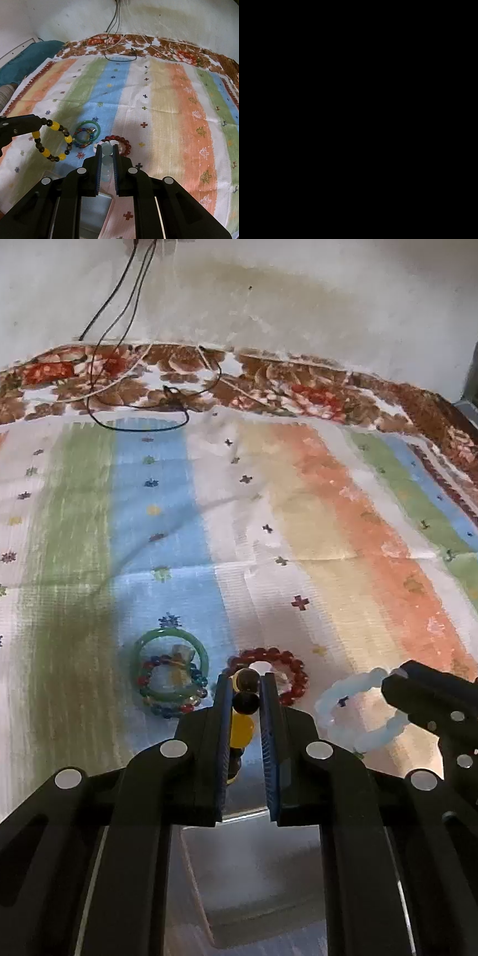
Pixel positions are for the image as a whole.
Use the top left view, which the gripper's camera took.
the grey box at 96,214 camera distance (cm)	17
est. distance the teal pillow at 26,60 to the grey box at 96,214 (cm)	95
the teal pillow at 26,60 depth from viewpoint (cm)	54
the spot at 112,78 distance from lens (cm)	47
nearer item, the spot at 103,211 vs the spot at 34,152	spot at 103,211
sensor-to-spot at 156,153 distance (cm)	26
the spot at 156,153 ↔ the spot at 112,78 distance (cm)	35
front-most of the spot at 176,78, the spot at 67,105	spot at 67,105
